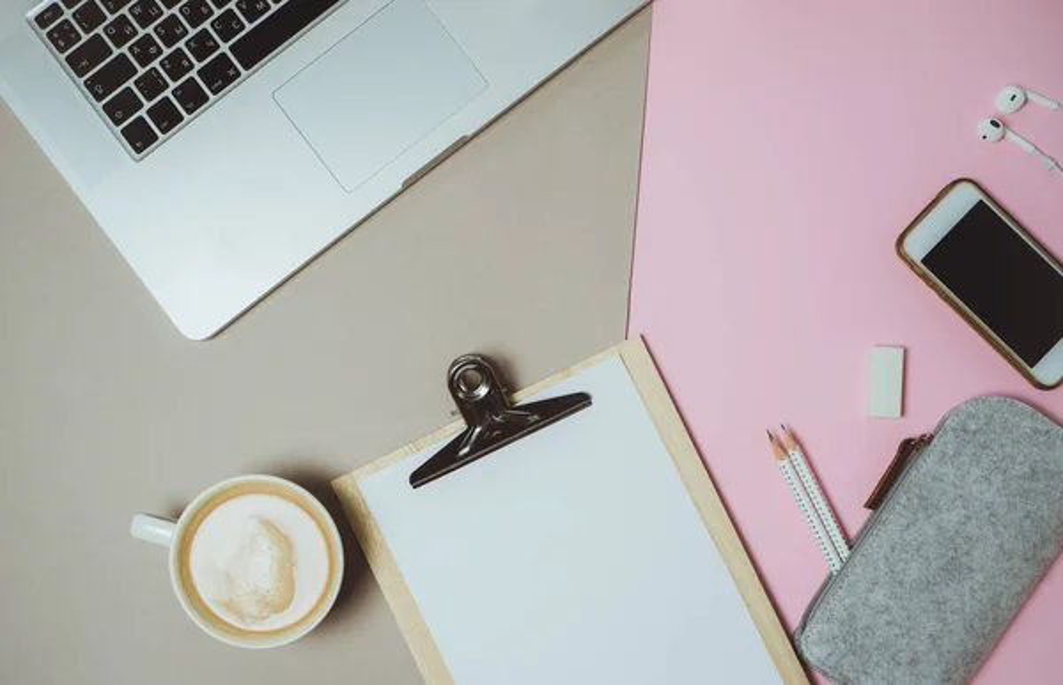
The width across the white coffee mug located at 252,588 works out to 0.105m.
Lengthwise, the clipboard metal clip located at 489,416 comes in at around 0.122m.
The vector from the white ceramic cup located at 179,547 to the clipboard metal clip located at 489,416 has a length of 0.204m.
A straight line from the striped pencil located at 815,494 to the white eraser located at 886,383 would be 0.088m long.
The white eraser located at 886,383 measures 0.022m across.
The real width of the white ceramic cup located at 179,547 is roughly 0.101m.
